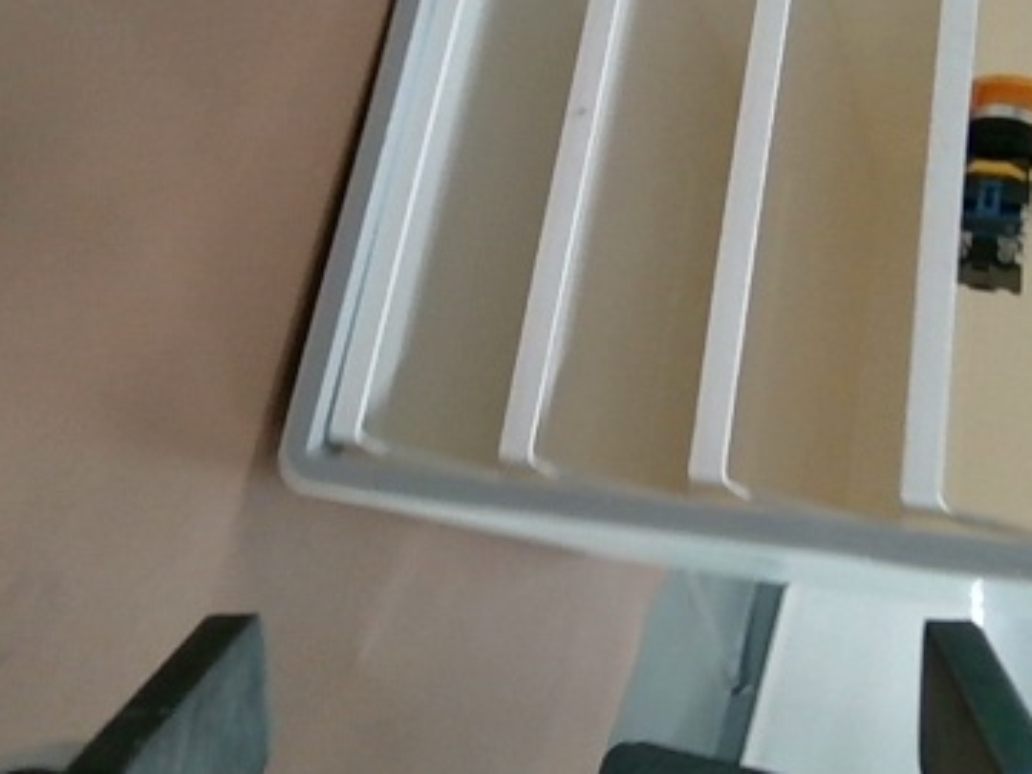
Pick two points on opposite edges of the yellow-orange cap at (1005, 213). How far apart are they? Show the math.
True span ≈ 8.2 cm
Opposite edges: (999, 290), (1016, 76)
Span in the image = sqrt((1016 - 999)^2 + (290 - 76)^2) = 215 px
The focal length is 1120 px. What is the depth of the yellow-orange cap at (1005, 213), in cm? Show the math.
Depth = focal length * true span / span in the image = 1120 * 8.2 / 215 = 42.7 cm
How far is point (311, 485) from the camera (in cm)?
39.1
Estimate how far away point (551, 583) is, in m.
0.657
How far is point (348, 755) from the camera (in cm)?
47.1
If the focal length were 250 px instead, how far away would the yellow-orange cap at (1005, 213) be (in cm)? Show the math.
Depth = focal length * true span / span in the image = 250 * 8.2 / 215 = 9.5 cm
